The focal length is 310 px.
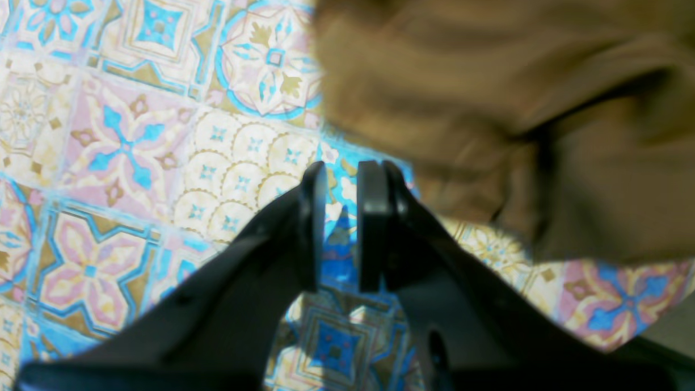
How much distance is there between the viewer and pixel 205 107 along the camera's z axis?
0.730 feet

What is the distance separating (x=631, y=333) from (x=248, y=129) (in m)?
0.294

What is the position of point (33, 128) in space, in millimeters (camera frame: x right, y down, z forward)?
(-234, -50, 230)

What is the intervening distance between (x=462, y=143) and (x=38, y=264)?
1.022ft

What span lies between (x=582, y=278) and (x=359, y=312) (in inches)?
5.97

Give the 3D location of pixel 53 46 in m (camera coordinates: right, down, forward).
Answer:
(-0.222, -0.113, 0.233)

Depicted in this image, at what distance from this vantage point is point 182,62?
0.225 metres

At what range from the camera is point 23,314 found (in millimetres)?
222

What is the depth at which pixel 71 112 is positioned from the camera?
0.751 ft

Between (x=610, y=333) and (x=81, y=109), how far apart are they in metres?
0.402

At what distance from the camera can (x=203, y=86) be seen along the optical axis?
0.223m

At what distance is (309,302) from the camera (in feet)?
0.692

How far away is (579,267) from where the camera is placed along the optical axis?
0.667 feet

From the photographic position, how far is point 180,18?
227 millimetres

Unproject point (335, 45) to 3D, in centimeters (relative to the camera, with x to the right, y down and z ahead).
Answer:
(-0.9, -10.5, 21.8)

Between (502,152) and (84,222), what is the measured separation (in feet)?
0.961

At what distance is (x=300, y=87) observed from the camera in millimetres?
219

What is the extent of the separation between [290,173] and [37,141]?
0.193 meters
